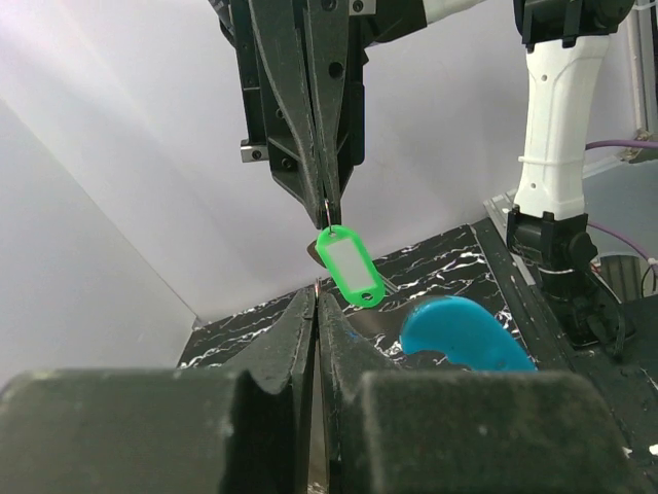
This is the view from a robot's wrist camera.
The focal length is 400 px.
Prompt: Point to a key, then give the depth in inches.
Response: (x=350, y=266), 8 in

